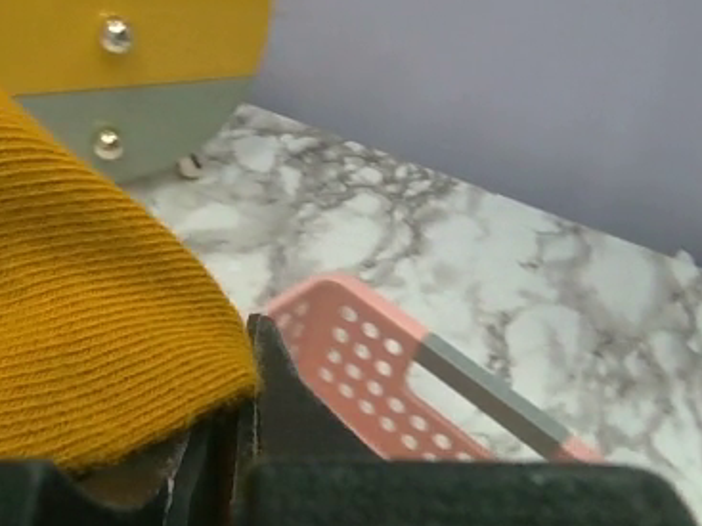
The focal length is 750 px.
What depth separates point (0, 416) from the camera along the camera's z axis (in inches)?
3.08

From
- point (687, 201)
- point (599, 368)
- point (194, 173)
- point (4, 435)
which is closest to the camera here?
point (4, 435)

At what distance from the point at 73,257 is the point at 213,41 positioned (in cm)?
42.8

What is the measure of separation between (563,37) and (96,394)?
604 millimetres

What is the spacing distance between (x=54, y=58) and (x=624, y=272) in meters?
0.456

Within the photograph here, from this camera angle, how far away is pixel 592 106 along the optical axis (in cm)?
64.6

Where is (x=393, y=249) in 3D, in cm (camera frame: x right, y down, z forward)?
(3.0, -1.0, 57.1)

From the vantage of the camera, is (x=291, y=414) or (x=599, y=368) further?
(x=599, y=368)

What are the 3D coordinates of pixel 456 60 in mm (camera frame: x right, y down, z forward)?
(89, -174, 650)

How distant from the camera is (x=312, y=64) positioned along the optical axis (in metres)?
0.684

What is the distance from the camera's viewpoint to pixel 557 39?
621 mm

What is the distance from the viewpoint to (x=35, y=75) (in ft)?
1.419

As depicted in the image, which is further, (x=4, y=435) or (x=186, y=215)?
(x=186, y=215)

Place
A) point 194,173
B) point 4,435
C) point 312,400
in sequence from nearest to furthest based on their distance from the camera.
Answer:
point 4,435 < point 312,400 < point 194,173

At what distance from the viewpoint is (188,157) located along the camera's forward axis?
22.21 inches

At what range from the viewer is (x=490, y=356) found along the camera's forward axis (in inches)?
20.01

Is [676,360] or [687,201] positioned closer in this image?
[676,360]

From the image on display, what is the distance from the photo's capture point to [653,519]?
0.034m

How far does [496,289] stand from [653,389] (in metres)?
0.122

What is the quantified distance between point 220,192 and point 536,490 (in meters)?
0.553

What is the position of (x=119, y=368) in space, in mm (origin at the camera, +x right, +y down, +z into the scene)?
(-27, 12, 86)

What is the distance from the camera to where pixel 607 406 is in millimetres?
499

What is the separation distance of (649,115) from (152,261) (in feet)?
2.033
